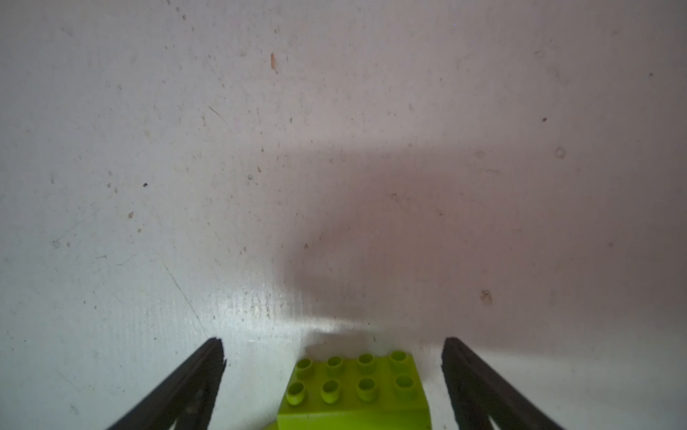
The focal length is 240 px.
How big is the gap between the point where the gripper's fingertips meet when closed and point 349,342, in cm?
3.8

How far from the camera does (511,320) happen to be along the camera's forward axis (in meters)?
0.118

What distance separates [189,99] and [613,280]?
0.222 m

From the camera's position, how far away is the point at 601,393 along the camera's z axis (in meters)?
0.116

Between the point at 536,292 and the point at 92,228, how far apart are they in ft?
0.788

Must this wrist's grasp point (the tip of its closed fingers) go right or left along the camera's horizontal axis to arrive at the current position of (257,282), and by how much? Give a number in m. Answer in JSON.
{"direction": "left", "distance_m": 0.038}

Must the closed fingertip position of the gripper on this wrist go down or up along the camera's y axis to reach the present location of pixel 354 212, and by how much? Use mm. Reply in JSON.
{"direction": "up", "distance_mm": 51}

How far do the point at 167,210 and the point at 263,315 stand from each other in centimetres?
7.6

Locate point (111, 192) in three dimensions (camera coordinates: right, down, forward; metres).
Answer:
(-0.124, -0.011, 0.136)

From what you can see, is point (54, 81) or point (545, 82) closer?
point (545, 82)

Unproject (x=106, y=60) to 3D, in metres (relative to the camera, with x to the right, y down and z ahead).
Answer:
(-0.121, -0.078, 0.130)

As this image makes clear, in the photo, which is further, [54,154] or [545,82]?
[54,154]

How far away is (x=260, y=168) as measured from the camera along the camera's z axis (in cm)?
12.5

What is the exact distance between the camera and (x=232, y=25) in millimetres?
121

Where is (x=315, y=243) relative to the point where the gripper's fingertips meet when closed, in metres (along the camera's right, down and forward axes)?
(-0.006, -0.036, 0.032)

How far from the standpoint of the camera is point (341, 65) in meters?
0.117

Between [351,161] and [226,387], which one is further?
[226,387]

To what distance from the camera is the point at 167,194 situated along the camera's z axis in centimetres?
13.3

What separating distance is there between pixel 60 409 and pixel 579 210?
0.317m

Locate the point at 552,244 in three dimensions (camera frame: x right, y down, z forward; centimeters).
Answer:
(10.5, 1.3, 11.3)

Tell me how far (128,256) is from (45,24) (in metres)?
0.128

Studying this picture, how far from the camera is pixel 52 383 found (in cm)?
15.5

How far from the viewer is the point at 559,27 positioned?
10.5 centimetres

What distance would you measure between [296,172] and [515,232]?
10.9 cm

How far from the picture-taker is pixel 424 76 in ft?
0.370
